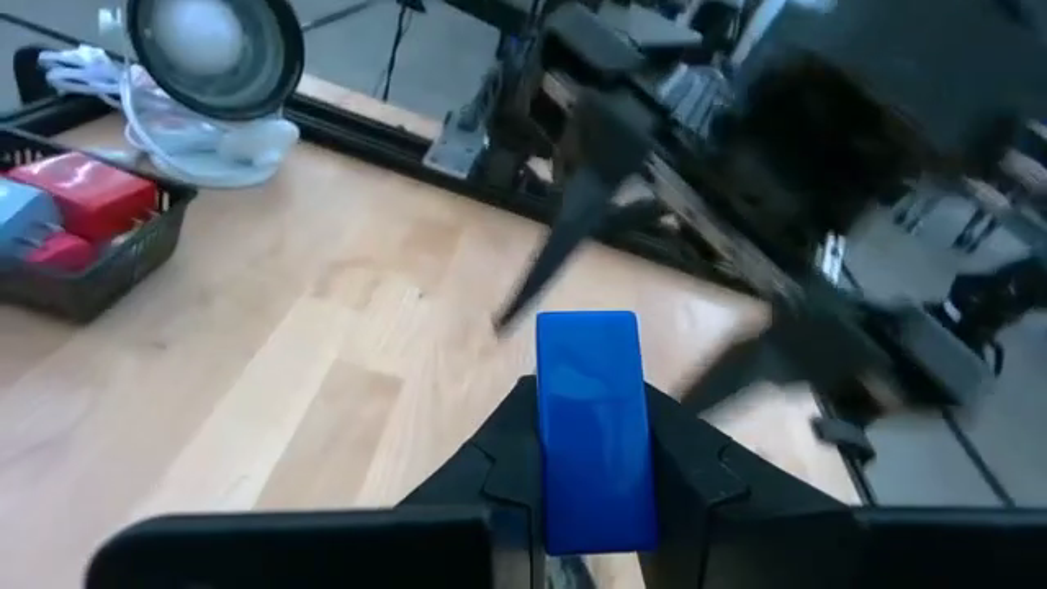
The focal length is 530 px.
(1) To centre the basket at (74, 296) by trimming the frame, which side should I trim, right or left?
A. right
B. left
Solution: A
(2) Would the part of the basket at (74, 296) be in the half of this photo touching the neighbouring image if the neighbour went on the right?
A. yes
B. no
Solution: B
